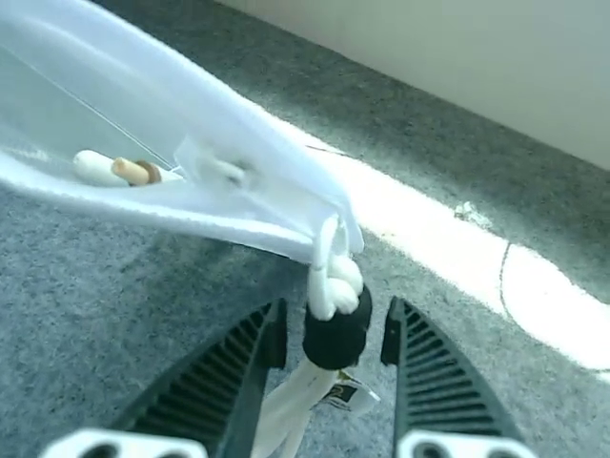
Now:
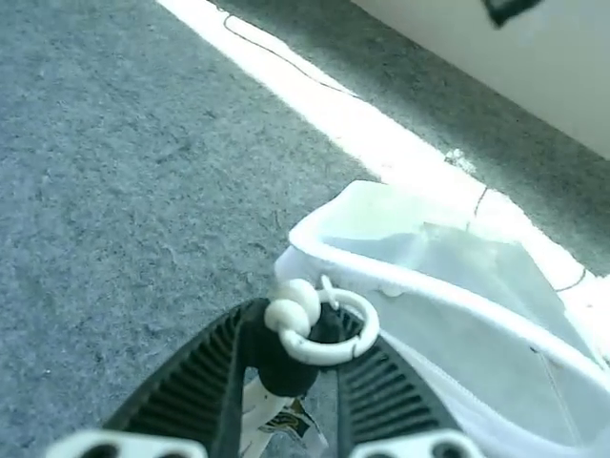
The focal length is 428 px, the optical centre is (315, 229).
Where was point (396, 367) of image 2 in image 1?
on the gripper
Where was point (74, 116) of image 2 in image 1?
[24, 229]
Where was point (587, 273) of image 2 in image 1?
out of view
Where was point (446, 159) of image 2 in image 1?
[456, 215]
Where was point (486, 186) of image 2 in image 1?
[508, 241]
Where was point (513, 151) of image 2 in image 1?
[532, 192]
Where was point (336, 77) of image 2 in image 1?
[319, 135]
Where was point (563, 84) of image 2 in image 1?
[577, 108]
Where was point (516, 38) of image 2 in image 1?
[514, 65]
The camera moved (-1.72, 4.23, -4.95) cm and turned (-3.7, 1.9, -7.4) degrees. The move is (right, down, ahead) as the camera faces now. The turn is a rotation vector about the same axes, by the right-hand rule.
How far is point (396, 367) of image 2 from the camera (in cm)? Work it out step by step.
Match in image 1: it moves with the camera, so can't triangulate
Estimated depth: about 9.3 cm
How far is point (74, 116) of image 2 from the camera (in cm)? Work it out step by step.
Match in image 1: (24, 229)
Lens distortion: small
Corrected for the turn = (24, 229) rotated by (3.7, -1.9, 7.4) degrees = (6, 162)
Disparity in x = 6 - 74 = -68 px
Pixels from centre = 6 - 315 = -309 px
Depth = (focal length * move right - pixels from centre * move ahead) / disparity = (428 * (-1.72) - (-309) * (-4.95)) / (-68) = (-736.16 - 1529.55) / (-68) = -2265.71 / (-68) = 33.3 cm
